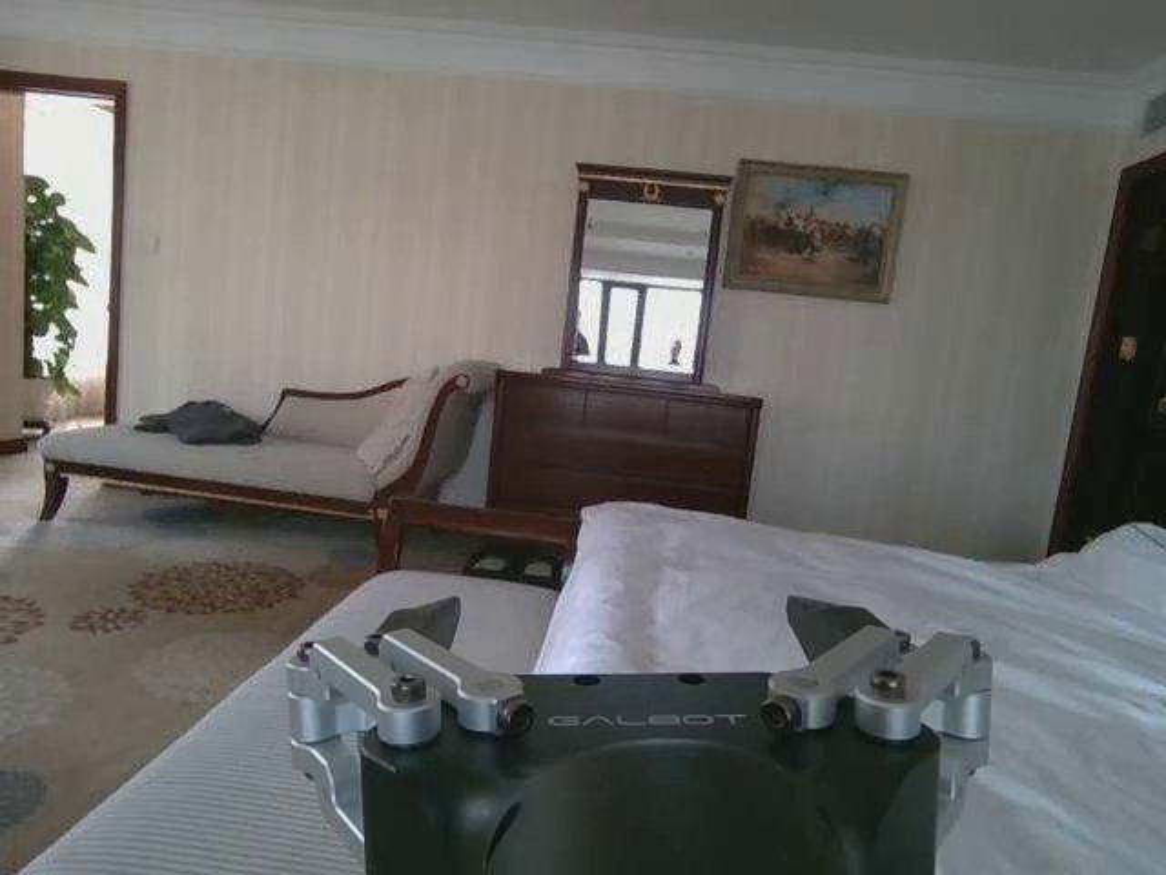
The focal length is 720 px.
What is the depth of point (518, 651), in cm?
124.7
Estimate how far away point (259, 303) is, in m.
3.629
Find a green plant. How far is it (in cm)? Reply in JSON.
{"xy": [55, 241], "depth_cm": 449.8}
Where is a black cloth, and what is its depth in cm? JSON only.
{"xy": [201, 420], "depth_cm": 322.6}
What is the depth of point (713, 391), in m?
3.230
